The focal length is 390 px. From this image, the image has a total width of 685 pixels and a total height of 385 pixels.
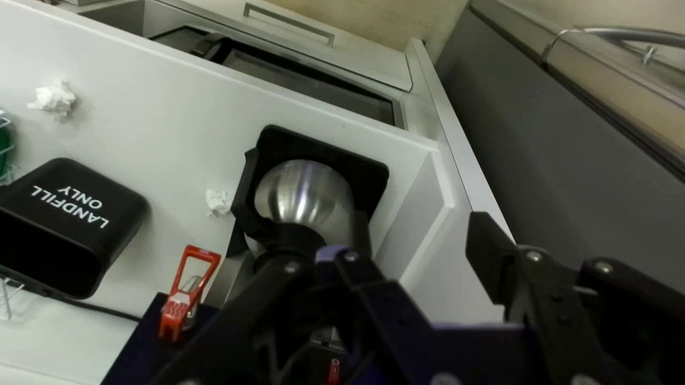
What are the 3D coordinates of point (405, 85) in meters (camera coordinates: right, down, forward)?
(0.156, -0.279, 1.010)

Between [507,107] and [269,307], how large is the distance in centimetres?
80.0

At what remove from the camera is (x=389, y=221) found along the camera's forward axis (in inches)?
27.53

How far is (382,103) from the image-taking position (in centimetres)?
92.4

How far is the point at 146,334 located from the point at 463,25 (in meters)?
1.277

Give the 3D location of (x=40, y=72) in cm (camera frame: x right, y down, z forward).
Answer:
(-45.2, -18.1, 58.4)

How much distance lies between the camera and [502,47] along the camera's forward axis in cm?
89.5

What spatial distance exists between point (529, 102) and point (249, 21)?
70.1 cm

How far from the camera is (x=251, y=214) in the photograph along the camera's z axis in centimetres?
49.5

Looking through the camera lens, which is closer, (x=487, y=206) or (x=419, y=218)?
(x=487, y=206)

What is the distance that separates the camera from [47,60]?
57.2 centimetres

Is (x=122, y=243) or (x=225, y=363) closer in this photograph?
(x=225, y=363)

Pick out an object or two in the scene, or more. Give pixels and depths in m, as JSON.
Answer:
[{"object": "white side wall", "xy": [449, 160], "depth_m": 0.565}]

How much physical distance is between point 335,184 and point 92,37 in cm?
39.9

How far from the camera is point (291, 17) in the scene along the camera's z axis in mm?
1078

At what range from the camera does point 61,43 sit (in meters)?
0.557

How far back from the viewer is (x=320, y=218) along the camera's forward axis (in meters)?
0.571

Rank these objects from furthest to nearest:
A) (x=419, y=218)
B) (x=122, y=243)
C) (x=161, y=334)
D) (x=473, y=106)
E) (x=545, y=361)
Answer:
(x=473, y=106)
(x=122, y=243)
(x=419, y=218)
(x=161, y=334)
(x=545, y=361)
